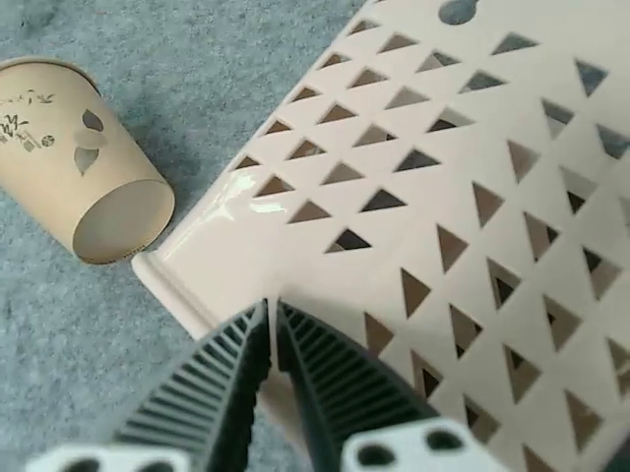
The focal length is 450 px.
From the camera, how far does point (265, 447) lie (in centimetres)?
17.5

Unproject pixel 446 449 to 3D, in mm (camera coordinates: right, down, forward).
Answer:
(27, 42, 86)

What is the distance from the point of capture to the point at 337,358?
108mm

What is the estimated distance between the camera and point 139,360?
203 mm

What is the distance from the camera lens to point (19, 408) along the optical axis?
21.0cm

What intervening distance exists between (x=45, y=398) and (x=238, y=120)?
0.165 metres

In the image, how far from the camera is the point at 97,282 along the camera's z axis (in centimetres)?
22.1

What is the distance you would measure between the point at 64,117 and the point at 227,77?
8.9cm

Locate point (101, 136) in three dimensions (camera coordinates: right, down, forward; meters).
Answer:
(-0.091, -0.043, 0.200)

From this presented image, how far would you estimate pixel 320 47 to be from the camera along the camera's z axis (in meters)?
0.241

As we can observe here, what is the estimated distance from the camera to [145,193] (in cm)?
20.5

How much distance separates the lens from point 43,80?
203 mm

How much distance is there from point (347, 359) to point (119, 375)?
0.138 meters

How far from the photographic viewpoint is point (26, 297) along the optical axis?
228mm

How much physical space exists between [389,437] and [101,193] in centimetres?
15.5

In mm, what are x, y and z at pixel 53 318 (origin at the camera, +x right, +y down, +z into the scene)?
(-123, 42, 220)

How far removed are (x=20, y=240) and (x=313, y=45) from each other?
0.188 meters

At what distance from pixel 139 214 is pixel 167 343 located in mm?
61
